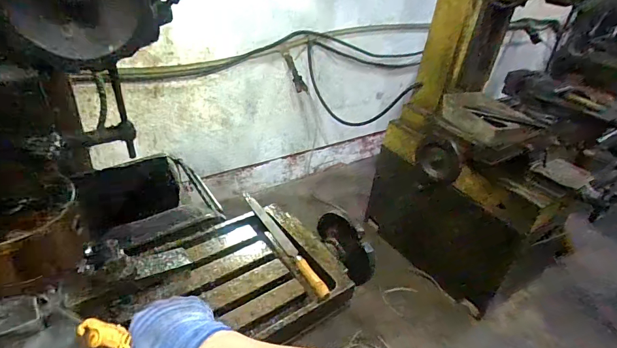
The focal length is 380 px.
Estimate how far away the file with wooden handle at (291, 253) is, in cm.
68.1
